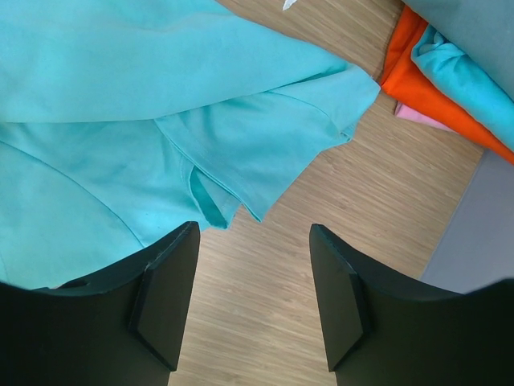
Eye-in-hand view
Q1. Forward gap along the gripper's pointing direction between gripper tips and the sleeve seen at (265, 137), in centimetres?
A1. Close to 16.6 centimetres.

Q2. How far is the sleeve seen at (265, 137) displaced sideways from the gripper fingers, in centimetres?
A2. It's 0.9 centimetres right.

